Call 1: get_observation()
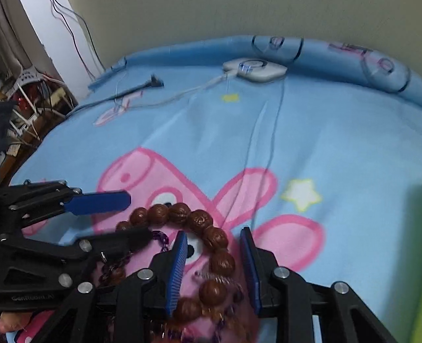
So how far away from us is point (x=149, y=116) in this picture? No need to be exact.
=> 26 centimeters.
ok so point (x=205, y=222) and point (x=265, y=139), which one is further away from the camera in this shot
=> Point (x=265, y=139).
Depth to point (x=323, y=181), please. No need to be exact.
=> 13 centimeters.
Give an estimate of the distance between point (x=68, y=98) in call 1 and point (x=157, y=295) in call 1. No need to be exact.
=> 72 centimeters.
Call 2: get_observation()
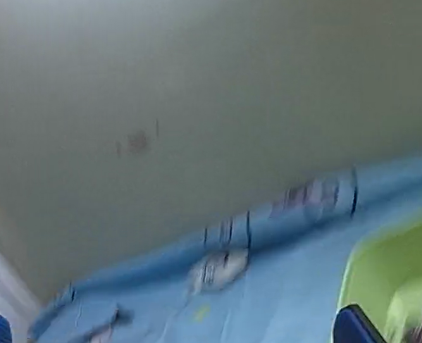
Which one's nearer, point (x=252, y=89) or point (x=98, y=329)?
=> Point (x=252, y=89).
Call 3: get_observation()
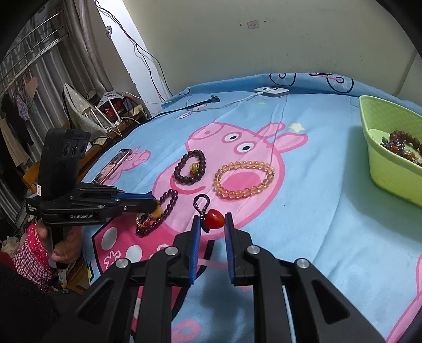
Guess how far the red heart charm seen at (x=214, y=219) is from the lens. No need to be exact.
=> 12 centimeters.
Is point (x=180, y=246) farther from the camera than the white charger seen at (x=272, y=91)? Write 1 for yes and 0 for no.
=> 0
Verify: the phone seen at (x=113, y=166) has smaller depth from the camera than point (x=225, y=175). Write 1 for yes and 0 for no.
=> 0
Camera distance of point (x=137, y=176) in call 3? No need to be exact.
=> 28 centimeters.
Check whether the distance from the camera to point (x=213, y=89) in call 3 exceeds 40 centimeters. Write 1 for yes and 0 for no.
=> 1
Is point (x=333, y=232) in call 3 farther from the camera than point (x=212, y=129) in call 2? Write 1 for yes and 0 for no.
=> 0
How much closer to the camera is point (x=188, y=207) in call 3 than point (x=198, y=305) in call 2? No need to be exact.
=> 29 centimeters.
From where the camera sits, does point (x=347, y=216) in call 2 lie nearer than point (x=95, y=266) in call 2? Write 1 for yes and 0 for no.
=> 1
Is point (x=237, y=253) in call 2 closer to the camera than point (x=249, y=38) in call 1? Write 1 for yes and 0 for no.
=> 0
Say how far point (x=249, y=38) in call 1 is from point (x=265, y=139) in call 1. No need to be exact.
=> 20 centimeters.
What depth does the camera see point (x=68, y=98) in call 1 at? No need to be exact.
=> 53 centimeters.
